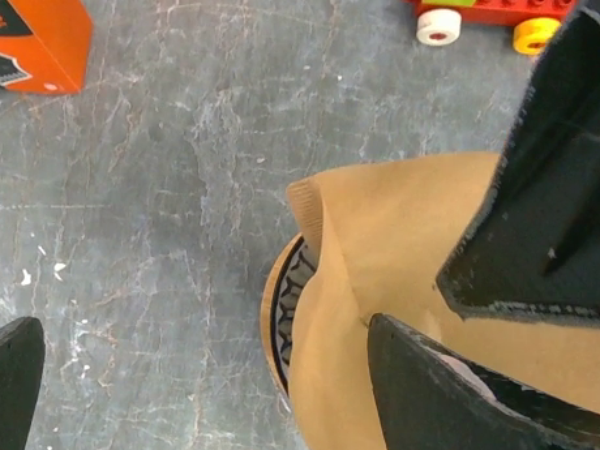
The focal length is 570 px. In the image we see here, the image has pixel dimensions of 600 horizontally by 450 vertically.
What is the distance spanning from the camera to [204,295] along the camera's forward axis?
1.241ft

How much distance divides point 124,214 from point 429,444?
31.3cm

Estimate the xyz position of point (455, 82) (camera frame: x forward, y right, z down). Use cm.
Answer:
(41.4, 10.4, -9.7)

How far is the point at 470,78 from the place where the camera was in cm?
41.5

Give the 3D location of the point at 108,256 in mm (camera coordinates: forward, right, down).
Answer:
(376, -133, 22)

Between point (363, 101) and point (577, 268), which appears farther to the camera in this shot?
point (363, 101)

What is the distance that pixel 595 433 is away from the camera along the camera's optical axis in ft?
0.260

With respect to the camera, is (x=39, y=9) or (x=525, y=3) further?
(x=525, y=3)

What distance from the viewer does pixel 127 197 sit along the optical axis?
1.258 ft

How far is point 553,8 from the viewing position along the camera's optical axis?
39.6 centimetres

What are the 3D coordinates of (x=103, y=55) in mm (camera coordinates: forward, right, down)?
(397, -142, -123)

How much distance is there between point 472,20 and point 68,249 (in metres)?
0.317

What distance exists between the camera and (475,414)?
9.2cm

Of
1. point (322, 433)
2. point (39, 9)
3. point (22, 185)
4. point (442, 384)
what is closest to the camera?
point (442, 384)

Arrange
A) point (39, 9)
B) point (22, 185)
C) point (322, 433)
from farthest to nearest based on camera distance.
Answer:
point (22, 185)
point (39, 9)
point (322, 433)

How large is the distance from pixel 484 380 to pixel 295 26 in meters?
0.352

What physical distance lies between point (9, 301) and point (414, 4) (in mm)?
351

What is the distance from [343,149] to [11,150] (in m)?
0.236

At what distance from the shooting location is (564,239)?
0.125 meters

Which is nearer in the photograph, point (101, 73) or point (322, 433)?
point (322, 433)

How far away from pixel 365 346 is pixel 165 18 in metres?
0.328

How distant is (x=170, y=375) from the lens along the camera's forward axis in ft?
1.210

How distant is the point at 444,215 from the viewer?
0.170 m
